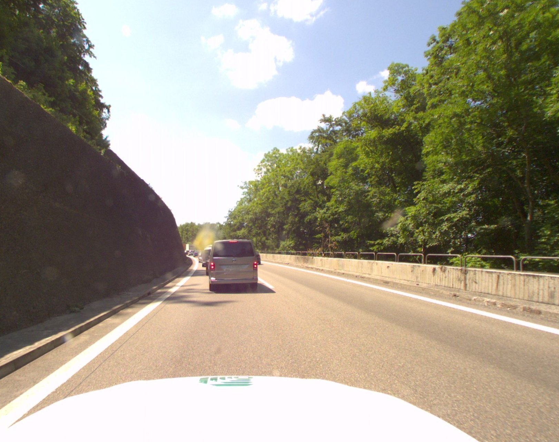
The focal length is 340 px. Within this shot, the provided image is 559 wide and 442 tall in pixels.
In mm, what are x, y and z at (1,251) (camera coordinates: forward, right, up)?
(5293, -5059, -512)

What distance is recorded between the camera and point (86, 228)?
31.3 feet

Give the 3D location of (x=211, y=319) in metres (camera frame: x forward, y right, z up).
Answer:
(7.25, -1.56, -2.19)

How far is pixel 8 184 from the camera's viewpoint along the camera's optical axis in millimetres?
6099

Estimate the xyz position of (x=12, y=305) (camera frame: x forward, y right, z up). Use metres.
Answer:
(5.18, -4.78, -1.47)

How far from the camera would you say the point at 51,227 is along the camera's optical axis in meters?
7.37

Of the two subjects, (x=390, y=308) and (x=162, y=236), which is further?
(x=162, y=236)

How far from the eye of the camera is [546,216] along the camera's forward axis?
14.5 metres

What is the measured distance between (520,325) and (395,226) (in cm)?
1989

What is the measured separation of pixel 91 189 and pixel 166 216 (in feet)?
68.1

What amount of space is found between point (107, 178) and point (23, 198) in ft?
24.3

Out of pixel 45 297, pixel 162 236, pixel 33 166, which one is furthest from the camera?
pixel 162 236

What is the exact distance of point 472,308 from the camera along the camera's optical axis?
8955mm

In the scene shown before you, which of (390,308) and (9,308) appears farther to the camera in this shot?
(390,308)

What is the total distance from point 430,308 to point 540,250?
11575mm

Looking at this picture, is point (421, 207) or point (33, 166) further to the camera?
point (421, 207)

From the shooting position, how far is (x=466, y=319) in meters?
7.74

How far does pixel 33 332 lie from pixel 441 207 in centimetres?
2170

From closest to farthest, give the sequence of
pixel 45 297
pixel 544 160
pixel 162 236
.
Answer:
pixel 45 297, pixel 544 160, pixel 162 236

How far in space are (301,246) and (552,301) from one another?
44670 millimetres

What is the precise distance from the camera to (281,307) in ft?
29.0

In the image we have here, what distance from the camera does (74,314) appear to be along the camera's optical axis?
21.5 feet

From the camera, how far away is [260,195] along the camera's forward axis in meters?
68.5
